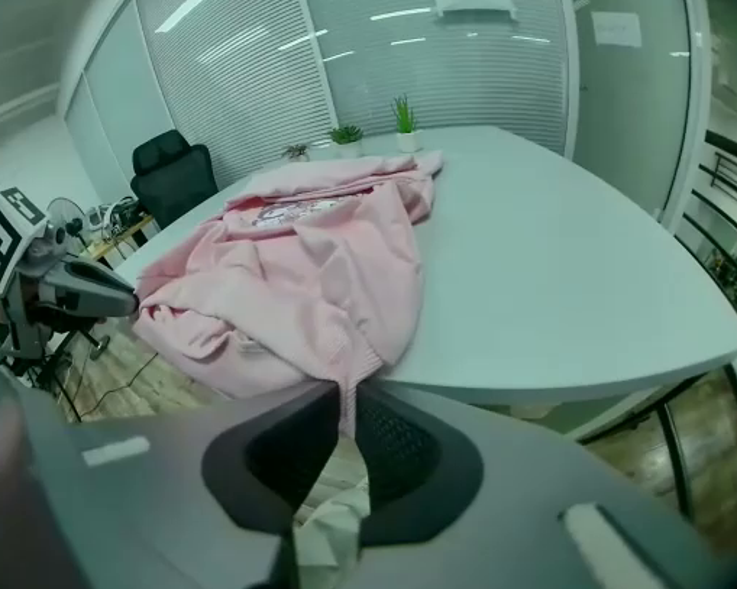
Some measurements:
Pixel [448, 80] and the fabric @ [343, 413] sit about 113.8cm from each other.
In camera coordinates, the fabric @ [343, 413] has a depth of 10.1cm.
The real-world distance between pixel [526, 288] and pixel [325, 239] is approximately 14.1cm.
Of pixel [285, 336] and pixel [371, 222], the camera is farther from pixel [371, 222].
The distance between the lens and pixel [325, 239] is 15.0cm.
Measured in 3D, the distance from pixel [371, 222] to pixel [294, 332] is 10.7cm.
